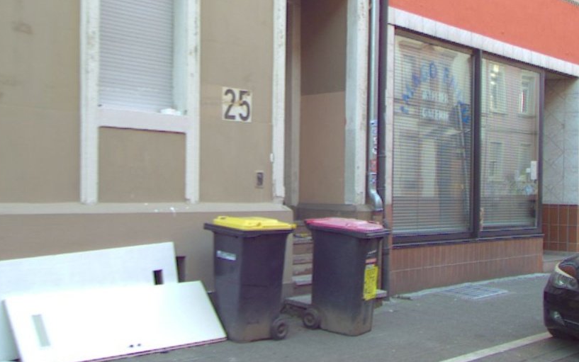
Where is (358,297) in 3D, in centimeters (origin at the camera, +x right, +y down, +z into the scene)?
(63, 107, 684)

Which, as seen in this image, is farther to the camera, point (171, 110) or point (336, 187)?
point (336, 187)

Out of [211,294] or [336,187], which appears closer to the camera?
[211,294]

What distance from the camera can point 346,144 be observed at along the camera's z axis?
8.87 m

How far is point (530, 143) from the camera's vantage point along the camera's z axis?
1239cm

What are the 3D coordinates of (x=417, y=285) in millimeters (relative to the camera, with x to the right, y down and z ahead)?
(1645, 1331, 9658)

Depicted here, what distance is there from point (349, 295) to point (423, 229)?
3.54 metres

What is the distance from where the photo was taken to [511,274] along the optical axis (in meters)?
11.5

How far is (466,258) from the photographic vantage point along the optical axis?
10.6m

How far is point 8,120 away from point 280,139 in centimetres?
316

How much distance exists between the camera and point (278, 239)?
21.0 ft

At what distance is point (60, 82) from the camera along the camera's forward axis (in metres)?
5.71

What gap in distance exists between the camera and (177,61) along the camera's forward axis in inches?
267

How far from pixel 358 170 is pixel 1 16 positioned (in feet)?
15.7

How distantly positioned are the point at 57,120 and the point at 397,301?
15.3 ft

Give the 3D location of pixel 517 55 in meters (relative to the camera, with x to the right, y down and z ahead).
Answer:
(3.53, -1.91, 11.80)

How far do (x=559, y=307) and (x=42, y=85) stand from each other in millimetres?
5150

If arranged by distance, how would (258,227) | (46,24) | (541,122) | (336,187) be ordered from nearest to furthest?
(46,24), (258,227), (336,187), (541,122)

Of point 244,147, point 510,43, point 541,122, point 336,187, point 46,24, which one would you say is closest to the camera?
point 46,24

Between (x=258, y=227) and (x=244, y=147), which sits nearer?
(x=258, y=227)

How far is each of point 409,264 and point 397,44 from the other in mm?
2789

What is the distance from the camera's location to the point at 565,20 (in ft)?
42.9

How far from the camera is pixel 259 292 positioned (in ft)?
20.6
